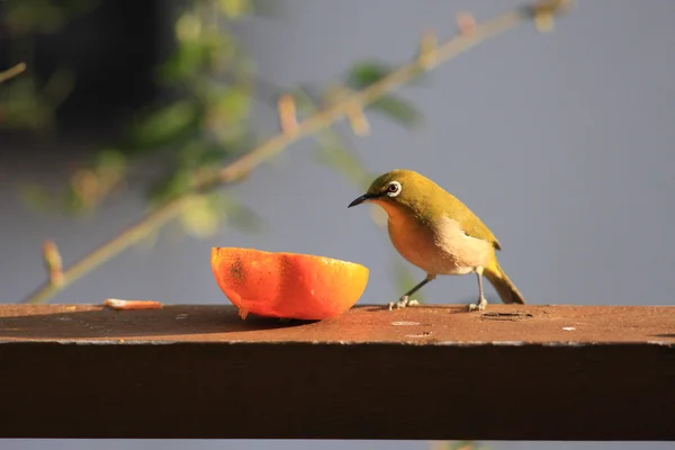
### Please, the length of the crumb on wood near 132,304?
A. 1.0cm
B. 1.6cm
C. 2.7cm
C.

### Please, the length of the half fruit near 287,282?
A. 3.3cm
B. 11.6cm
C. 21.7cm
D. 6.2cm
D.

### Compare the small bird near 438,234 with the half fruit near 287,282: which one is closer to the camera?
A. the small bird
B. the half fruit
B.

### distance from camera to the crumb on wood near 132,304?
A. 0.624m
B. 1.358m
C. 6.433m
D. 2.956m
A.

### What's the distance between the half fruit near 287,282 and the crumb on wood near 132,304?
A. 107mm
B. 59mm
A.

